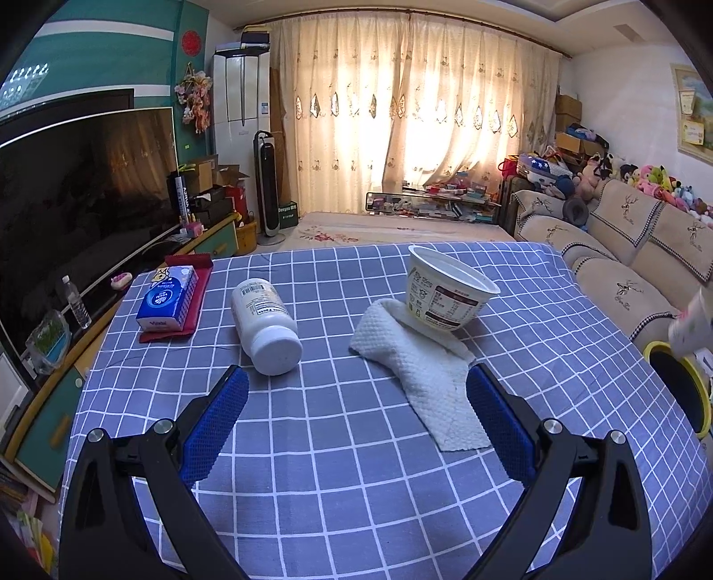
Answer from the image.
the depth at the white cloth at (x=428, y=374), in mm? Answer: Roughly 189 mm.
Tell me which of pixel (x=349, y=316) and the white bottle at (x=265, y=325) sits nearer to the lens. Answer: That would be the white bottle at (x=265, y=325).
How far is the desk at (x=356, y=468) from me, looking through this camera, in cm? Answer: Maybe 14.1 cm.
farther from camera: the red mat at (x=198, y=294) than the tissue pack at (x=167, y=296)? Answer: Yes
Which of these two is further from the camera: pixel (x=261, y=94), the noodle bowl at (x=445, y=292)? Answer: Pixel (x=261, y=94) is further away.
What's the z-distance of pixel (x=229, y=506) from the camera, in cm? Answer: Close to 11.1 cm.
